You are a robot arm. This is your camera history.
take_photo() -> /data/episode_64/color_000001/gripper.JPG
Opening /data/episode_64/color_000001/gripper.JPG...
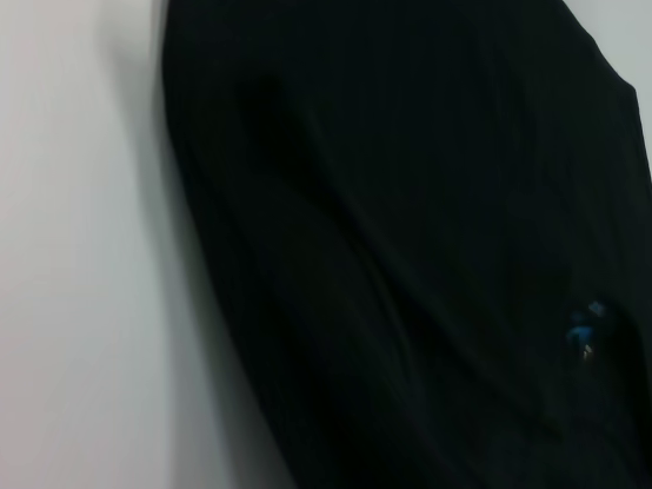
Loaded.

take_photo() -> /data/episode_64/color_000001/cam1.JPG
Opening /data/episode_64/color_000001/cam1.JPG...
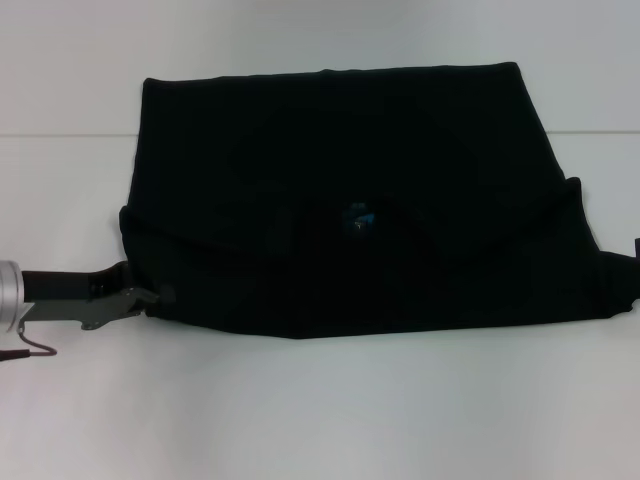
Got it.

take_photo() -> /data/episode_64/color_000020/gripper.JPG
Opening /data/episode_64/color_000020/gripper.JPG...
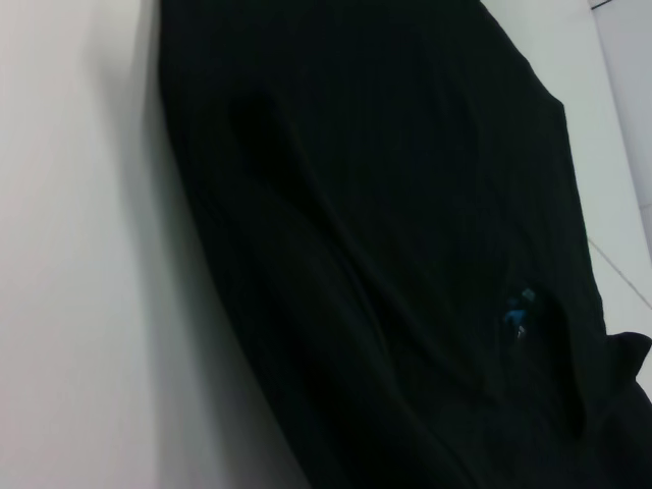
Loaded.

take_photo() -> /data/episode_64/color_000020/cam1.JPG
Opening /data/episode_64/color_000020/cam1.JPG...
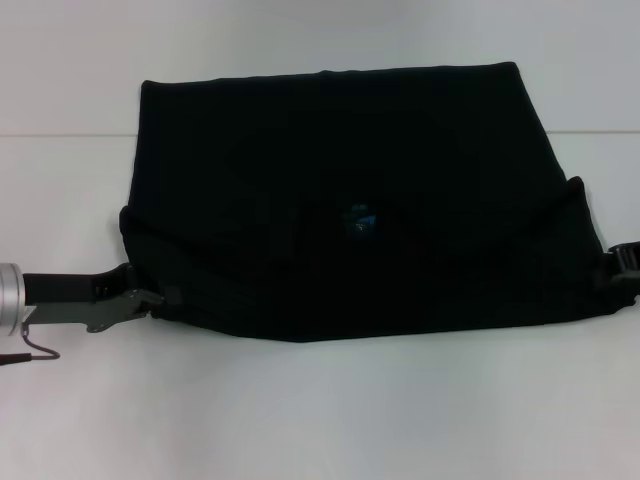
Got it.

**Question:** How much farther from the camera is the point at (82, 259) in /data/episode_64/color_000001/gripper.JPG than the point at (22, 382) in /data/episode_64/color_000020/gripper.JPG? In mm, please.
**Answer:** 24mm

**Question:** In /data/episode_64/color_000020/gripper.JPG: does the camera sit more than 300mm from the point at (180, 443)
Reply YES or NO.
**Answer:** NO

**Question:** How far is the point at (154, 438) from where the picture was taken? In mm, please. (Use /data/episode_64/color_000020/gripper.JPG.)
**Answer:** approx. 168mm

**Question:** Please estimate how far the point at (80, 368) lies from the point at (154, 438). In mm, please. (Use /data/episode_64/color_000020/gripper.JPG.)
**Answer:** approx. 29mm

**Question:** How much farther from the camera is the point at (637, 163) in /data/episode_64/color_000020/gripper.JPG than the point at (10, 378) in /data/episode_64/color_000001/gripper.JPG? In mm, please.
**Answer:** 795mm

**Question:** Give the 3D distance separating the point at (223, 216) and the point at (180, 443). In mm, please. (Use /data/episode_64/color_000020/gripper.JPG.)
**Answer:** approx. 71mm

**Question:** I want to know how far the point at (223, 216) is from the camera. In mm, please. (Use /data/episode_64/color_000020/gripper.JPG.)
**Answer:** approx. 203mm

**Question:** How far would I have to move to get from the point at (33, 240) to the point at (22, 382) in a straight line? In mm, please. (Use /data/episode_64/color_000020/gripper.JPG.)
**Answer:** approx. 35mm

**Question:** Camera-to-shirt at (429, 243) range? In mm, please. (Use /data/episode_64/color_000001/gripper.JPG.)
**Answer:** approx. 297mm

